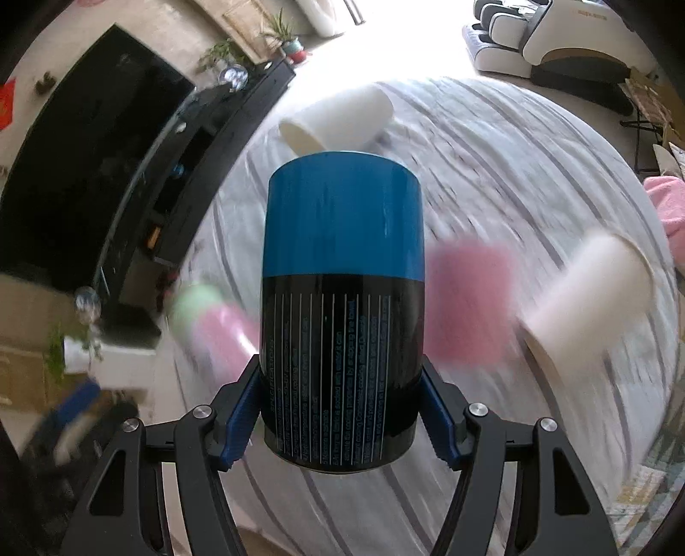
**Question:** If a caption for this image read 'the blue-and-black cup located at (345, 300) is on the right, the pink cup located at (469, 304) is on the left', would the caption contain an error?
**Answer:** yes

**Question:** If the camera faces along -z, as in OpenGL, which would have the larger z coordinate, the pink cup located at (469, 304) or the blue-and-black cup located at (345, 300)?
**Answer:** the blue-and-black cup

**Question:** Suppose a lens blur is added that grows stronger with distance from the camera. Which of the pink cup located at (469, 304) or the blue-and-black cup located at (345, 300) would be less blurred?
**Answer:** the blue-and-black cup

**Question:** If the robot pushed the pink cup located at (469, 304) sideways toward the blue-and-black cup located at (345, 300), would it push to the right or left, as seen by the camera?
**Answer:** left

